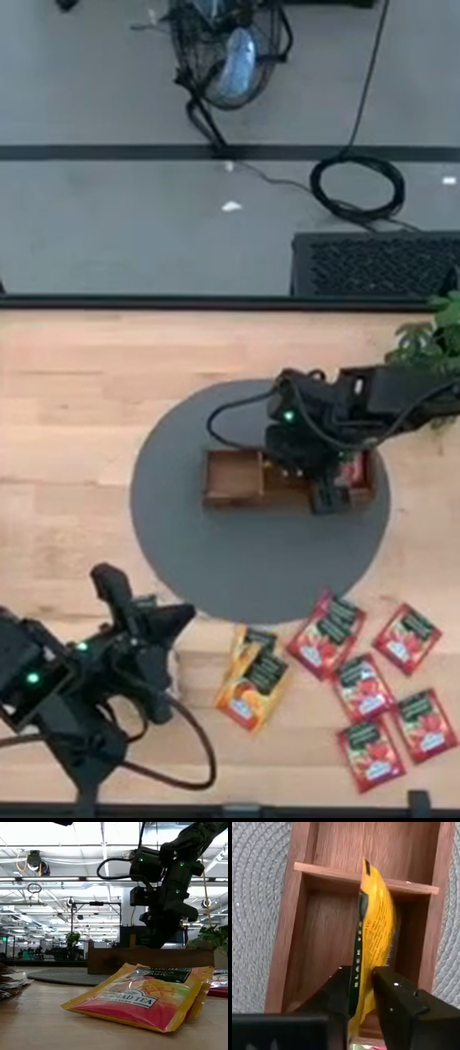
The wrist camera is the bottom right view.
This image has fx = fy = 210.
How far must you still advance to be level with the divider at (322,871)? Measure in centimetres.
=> Approximately 1.7 centimetres.
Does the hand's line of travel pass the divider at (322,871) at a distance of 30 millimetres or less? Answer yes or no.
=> no
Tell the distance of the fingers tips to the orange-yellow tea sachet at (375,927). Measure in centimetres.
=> The orange-yellow tea sachet at (375,927) is 3.1 centimetres away.
